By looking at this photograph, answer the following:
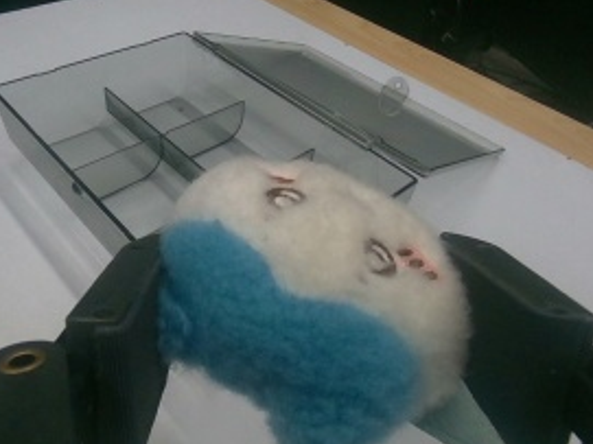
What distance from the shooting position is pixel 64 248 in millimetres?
225

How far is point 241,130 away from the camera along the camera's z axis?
0.980ft

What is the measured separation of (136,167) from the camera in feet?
0.861

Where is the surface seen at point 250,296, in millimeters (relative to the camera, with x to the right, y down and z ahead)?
(-6, 10, 65)

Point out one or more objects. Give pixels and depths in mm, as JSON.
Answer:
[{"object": "plush toy", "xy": [338, 237], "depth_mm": 70}, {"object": "box", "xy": [119, 127], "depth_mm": 289}]

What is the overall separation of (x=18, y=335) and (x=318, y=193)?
172 millimetres

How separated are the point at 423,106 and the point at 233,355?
1.099 feet

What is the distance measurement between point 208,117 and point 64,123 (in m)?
0.088

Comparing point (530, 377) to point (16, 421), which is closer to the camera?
point (16, 421)

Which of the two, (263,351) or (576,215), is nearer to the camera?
(263,351)

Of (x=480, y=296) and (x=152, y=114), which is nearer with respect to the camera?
(x=480, y=296)

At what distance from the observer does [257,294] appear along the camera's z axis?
0.065 meters

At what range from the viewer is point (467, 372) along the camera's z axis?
0.081 metres

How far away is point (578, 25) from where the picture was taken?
1.602 metres

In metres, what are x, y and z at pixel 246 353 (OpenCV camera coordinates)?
(-0.007, 0.018, 0.064)

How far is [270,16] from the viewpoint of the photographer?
45.8 cm

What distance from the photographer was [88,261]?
0.221 metres
